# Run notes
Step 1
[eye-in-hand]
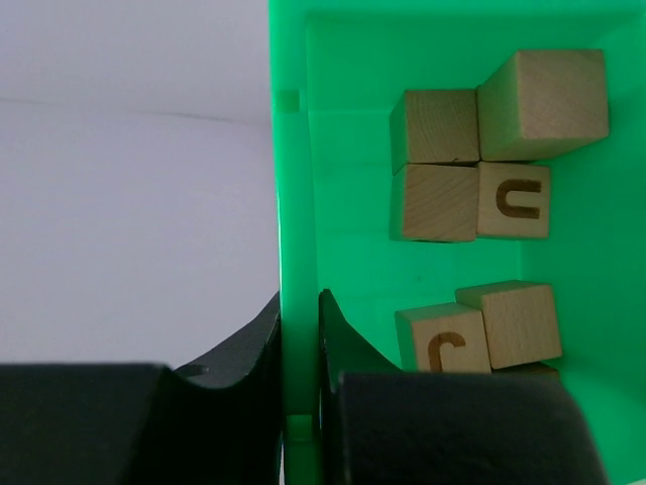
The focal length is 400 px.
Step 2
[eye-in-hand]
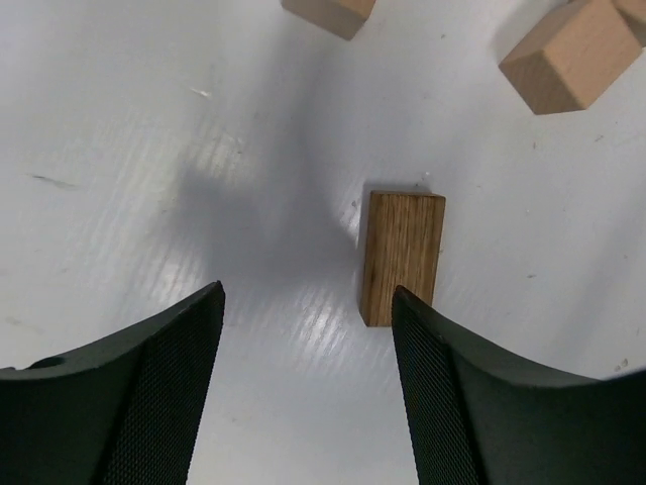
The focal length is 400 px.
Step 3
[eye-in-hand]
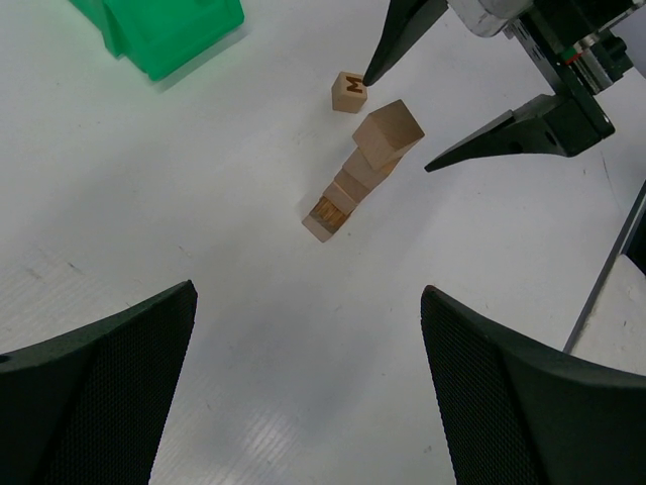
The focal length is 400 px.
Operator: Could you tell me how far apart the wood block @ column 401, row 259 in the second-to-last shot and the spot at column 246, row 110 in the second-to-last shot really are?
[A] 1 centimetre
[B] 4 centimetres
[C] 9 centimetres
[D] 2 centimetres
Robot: [C] 9 centimetres
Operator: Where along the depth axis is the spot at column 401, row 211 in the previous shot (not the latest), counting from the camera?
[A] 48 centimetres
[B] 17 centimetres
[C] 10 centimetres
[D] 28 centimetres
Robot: [B] 17 centimetres
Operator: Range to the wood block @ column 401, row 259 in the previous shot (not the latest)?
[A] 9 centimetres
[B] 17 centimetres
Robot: [B] 17 centimetres
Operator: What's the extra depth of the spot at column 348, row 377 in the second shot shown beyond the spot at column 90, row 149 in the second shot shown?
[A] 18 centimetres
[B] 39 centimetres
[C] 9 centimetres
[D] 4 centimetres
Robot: [D] 4 centimetres
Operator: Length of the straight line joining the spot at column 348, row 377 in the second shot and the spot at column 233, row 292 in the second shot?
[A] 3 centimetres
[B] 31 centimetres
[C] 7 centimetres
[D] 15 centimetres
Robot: [C] 7 centimetres
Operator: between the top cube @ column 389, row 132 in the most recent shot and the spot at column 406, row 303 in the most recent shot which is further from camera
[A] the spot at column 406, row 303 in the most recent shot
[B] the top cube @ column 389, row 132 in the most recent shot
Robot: [A] the spot at column 406, row 303 in the most recent shot
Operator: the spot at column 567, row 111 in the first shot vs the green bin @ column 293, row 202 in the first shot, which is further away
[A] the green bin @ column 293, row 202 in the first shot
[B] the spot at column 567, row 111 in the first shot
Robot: [B] the spot at column 567, row 111 in the first shot
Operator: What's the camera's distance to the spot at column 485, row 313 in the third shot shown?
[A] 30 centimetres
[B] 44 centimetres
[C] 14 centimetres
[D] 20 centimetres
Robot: [B] 44 centimetres
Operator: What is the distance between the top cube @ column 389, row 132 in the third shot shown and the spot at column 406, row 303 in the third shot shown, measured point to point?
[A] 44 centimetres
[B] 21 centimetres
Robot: [B] 21 centimetres
